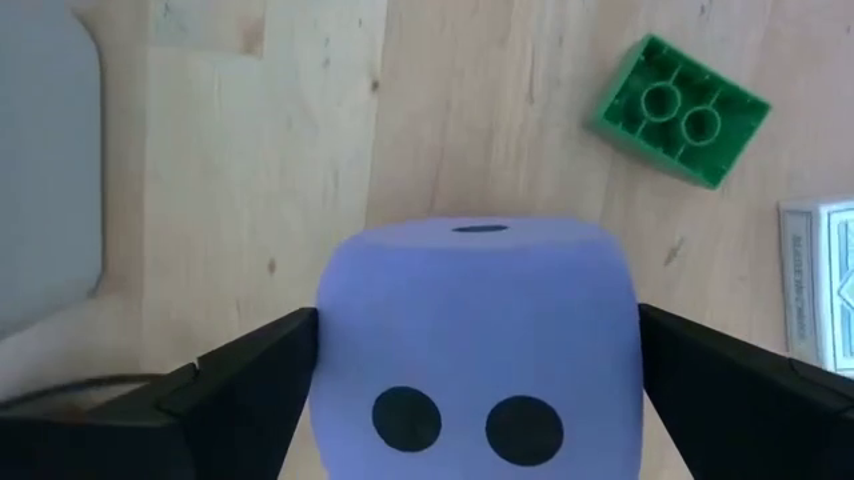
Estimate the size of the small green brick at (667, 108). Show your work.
Actual span ≈ 4.8 cm
Edge pixels: (614, 77), (740, 152)
Apparent span = sqrt((740 - 614)^2 + (152 - 77)^2) = 147 px
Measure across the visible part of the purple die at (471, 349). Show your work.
Actual span ≈ 7.2 cm
Edge pixels: (320, 349), (639, 349)
Apparent span = 639 - 320 = 319 px
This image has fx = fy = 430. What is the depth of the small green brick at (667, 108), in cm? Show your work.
Distance from the camera = focal length * actual span / apparent span = 430 * 4.8 / 147 = 14.0 cm
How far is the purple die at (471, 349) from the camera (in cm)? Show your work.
Distance from the camera = focal length * actual span / apparent span = 430 * 7.2 / 319 = 9.7 cm
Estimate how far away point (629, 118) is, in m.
0.142
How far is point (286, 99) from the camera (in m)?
0.158
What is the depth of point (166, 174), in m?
0.164
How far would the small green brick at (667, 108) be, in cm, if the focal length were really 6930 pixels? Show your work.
Distance from the camera = focal length * actual span / apparent span = 6930 * 4.8 / 147 = 226.3 cm
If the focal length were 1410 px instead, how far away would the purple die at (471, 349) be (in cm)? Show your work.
Distance from the camera = focal length * actual span / apparent span = 1410 * 7.2 / 319 = 31.8 cm
